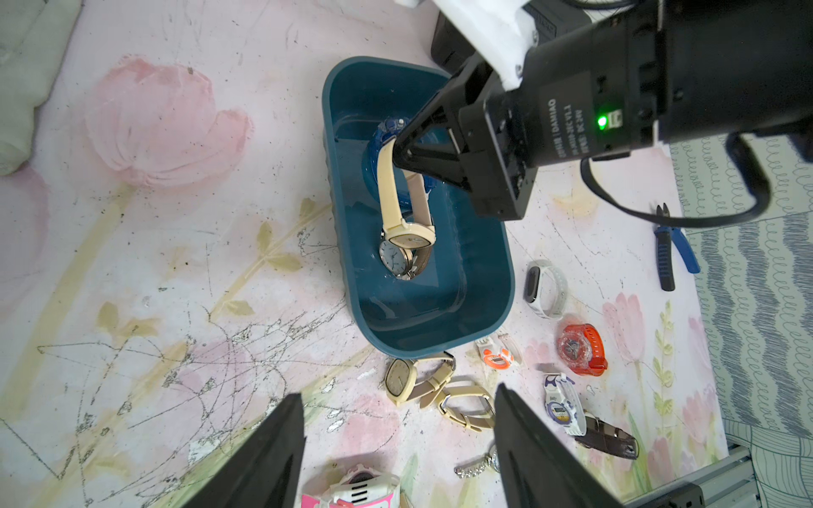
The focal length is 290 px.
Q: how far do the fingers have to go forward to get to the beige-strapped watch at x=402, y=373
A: about 4.7 inches
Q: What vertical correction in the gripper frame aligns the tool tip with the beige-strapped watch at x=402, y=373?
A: down by 4.9 inches
